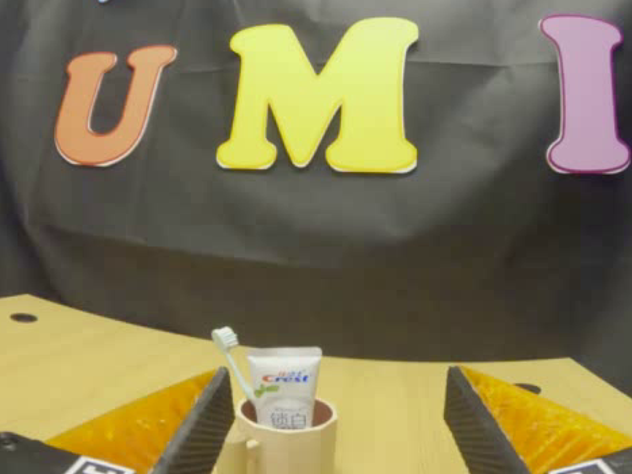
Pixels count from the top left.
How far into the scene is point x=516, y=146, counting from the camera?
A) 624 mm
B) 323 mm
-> A) 624 mm
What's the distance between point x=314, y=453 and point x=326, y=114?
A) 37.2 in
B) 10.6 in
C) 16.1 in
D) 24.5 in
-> D) 24.5 in
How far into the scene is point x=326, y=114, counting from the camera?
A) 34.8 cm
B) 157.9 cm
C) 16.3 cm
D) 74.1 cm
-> D) 74.1 cm
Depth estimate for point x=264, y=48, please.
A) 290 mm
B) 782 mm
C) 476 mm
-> B) 782 mm
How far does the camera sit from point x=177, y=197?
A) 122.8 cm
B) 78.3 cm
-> B) 78.3 cm
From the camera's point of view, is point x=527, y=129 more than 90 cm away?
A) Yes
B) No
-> B) No
